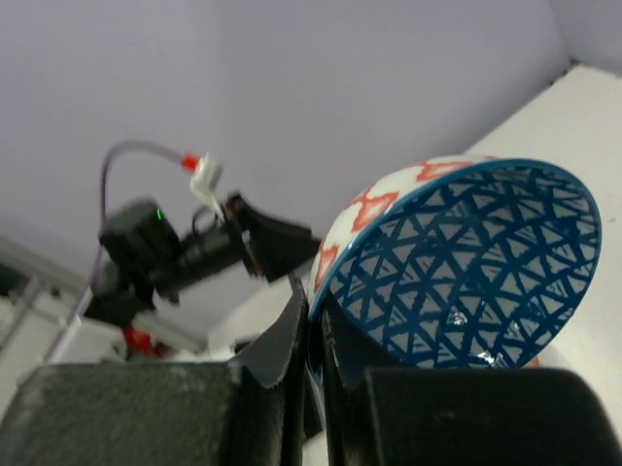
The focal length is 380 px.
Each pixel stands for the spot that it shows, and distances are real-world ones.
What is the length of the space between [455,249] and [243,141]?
59.4cm

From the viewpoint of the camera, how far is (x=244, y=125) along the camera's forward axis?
0.694 metres

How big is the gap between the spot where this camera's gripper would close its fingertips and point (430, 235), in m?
0.066

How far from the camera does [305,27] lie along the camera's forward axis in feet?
2.042

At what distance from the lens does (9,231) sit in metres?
0.713

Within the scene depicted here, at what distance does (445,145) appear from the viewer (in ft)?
2.650

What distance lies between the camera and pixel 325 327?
10.2 cm

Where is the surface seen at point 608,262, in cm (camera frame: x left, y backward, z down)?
(-37.8, -49.2, 3.0)

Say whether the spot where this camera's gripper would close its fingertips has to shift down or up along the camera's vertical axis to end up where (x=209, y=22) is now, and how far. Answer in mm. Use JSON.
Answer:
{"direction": "up", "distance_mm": 355}

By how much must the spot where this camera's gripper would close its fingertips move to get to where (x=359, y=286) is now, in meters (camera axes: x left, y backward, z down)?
(-0.020, -0.029, 0.004)

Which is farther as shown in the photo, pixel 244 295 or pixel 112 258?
pixel 244 295

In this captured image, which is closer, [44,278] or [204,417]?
[204,417]

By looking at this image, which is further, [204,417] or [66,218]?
[66,218]

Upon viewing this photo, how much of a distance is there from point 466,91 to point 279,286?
57.5 cm

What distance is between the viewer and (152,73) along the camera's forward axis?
0.611 m

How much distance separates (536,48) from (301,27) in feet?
1.509

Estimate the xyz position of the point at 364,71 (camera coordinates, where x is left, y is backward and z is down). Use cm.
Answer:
(-8.3, -68.4, -30.2)

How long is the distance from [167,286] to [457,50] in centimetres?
64.1

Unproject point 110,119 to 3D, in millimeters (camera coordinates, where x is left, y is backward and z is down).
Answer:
(352, -639, -201)

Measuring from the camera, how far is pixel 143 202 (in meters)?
0.422

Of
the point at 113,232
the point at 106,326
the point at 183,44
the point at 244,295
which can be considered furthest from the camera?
the point at 244,295

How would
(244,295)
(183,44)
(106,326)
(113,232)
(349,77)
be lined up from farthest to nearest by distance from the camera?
1. (244,295)
2. (349,77)
3. (183,44)
4. (106,326)
5. (113,232)

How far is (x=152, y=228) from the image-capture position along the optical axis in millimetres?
406

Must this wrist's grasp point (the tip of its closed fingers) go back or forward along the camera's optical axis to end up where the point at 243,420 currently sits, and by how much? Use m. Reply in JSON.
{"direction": "back", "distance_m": 0.112}

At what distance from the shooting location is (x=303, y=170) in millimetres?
771

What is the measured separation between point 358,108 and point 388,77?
0.076 metres

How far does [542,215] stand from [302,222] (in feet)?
2.271
